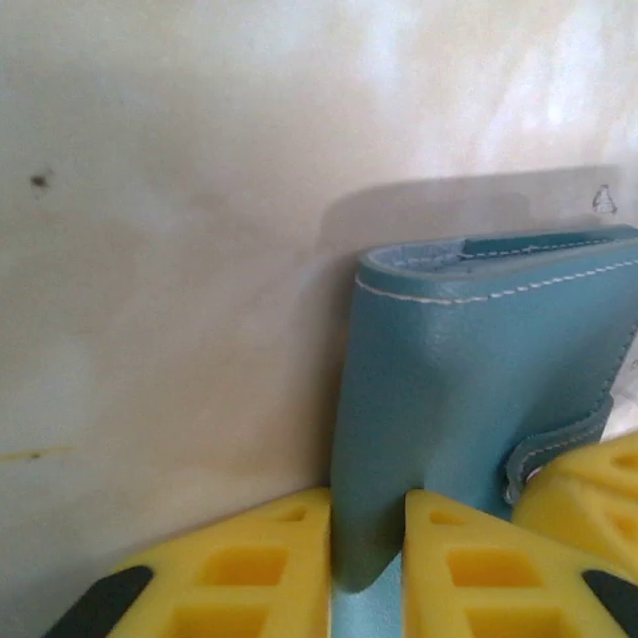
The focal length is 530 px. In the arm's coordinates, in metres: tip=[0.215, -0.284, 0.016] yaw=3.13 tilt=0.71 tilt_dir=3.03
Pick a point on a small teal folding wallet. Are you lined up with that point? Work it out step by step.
Small teal folding wallet: at (491, 374)
Going straight down, the gripper lands at: (366, 514)
Error right in the image ≈ 0.018 m
Error up in the image ≈ 0.029 m
Image right, in the arm's axes = (cos(yaw), sin(yaw)) = (cos(3.13), sin(3.13)) = (-1.000, 0.012)
Image up, in the arm's axes = (-sin(yaw), cos(yaw)) = (-0.012, -1.000)
Move = error right · image right + error up · image up = 0.018 · (-1.000, 0.012) + 0.029 · (-0.012, -1.000) = (-0.018, -0.029) m
Goal = tip + move = (0.215, -0.284) + (-0.018, -0.029) = (0.197, -0.313) m
Distance to move = √((-0.018)² + (-0.029)²) = 0.034 m
Lined up (within 0.02 m)? 0.034 ≥ 0.02, so no
